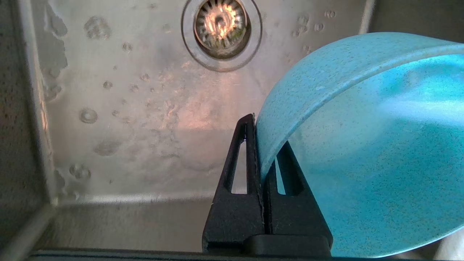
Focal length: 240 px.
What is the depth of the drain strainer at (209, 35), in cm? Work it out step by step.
Actual size ≈ 12.2 cm
Opposite edges: (182, 35), (260, 35)
Apparent size = 260 - 182 = 78 px
Depth = focal length × actual size / apparent size = 240 × 12.2 / 78 = 37.5 cm
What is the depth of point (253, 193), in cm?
8.4
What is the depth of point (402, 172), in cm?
14.2
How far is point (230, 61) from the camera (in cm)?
38.1
